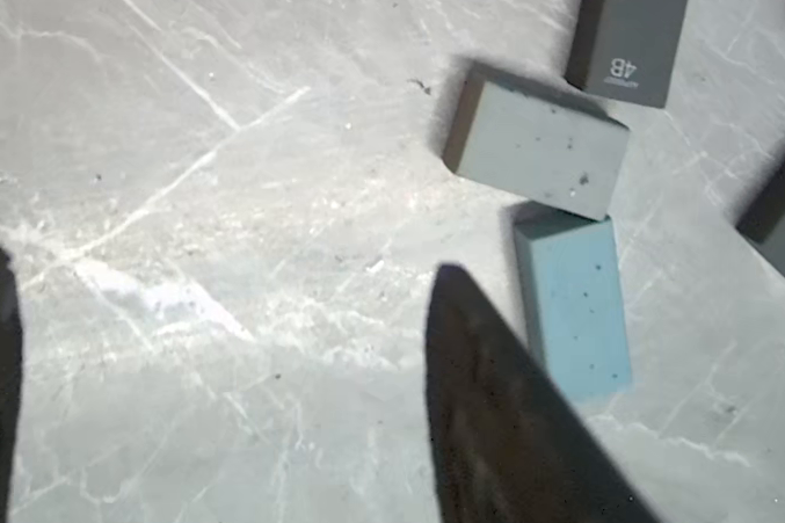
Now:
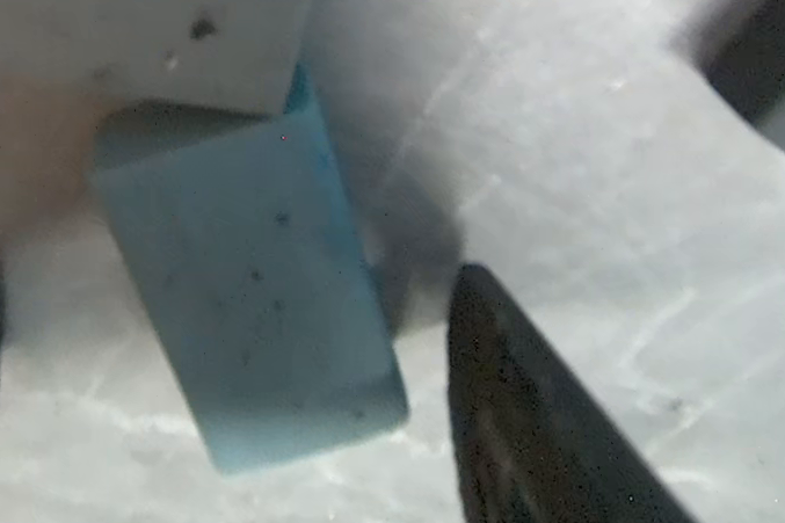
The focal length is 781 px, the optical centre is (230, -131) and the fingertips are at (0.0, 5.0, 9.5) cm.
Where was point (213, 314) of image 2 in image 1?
[566, 311]
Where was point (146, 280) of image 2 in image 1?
[543, 292]
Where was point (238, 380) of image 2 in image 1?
[571, 350]
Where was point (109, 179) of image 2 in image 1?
[536, 244]
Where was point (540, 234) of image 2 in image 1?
[675, 302]
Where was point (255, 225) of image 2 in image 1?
[588, 270]
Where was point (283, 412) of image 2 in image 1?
[585, 368]
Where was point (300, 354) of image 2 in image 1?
[597, 337]
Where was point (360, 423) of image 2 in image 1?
[614, 381]
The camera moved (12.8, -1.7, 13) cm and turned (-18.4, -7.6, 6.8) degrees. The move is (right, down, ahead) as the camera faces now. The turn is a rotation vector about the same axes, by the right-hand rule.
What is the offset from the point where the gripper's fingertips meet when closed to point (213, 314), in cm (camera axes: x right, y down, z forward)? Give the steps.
Match in image 1: (566, 311)
Lens distortion: small
Without the rotation = (566, 311) rotated by (18.4, 7.6, -6.8) degrees = (685, -4)
Shift in x = 685 − 213 = 472 px
Pixels from centre = 685 − 230 = 455 px
Depth = (focal length × move right − pixels from centre × move ahead) ÷ shift = (781 × 12.8 − 455 × 13) ÷ 472 = (9996.8 − 5915) ÷ 472 = 4081.8 ÷ 472 = 8.6 cm
Right of the camera ≈ -0.2 cm
Down from the camera ≈ 4.6 cm
Offset = (right, down, depth) − fingertips = (-0.2, 4.6, 8.6) − (0.0, 5.0, 9.5) = (-0.2, -0.4, -0.9) cm
Would closing now pinch that exact spot? yes
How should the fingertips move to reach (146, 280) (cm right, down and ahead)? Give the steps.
Match in image 1: (543, 292)
Lens distortion: small
Without the rotation = (543, 292) rotated by (18.4, 7.6, -6.8) degrees = (662, -19)
Shift in x = 662 − 146 = 516 px
Pixels from centre = 662 − 230 = 432 px
Depth = (focal length × move right − pixels from centre × move ahead) ÷ shift = (781 × 12.8 − 432 × 13) ÷ 516 = (9996.8 − 5616) ÷ 516 = 4380.8 ÷ 516 = 8.5 cm
Right of the camera ≈ -0.9 cm
Down from the camera ≈ 4.2 cm
Offset = (right, down, depth) − fingertips = (-0.9, 4.2, 8.5) − (0.0, 5.0, 9.5) = (-0.9, -0.8, -1.0) cm
Would closing now pinch that exact spot? maybe
